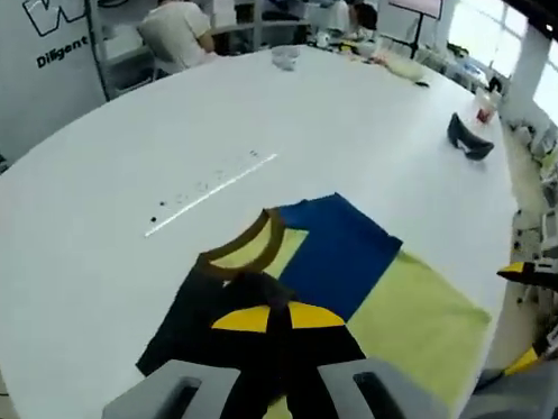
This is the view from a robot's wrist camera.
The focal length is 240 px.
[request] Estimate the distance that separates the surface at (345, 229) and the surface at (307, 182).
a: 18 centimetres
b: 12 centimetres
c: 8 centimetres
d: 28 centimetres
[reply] b
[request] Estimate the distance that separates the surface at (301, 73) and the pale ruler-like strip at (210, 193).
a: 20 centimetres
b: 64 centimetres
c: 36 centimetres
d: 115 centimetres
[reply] b
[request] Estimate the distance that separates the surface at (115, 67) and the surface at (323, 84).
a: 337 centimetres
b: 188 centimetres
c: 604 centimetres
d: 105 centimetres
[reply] b
